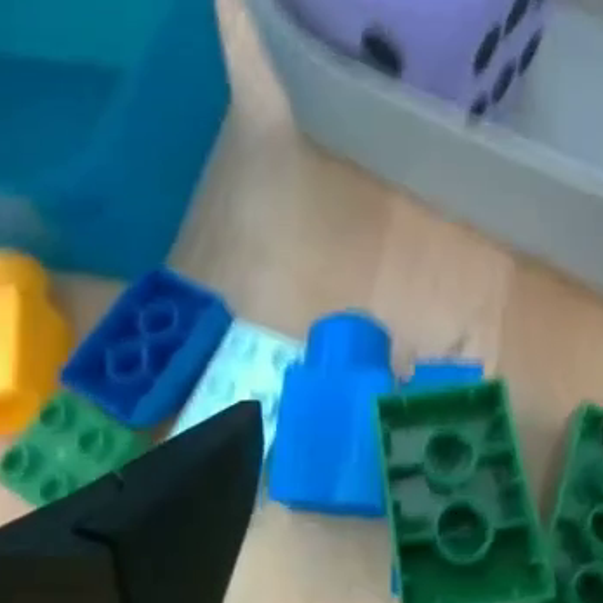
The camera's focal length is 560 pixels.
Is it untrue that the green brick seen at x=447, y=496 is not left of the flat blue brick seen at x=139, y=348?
no
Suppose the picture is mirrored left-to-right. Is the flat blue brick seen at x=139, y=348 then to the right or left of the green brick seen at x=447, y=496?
right
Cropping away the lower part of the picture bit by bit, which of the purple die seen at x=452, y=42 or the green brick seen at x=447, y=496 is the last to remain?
the purple die
